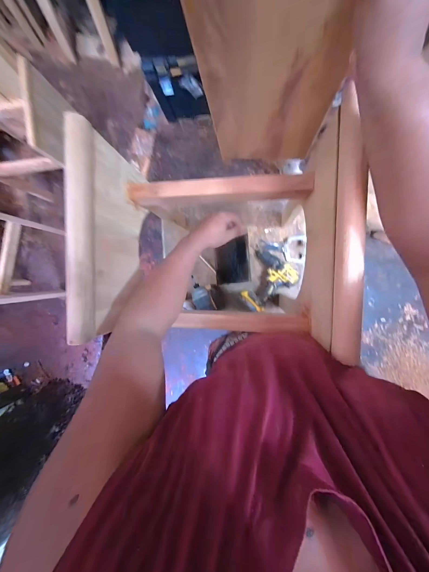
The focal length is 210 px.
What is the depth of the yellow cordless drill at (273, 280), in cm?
80.5
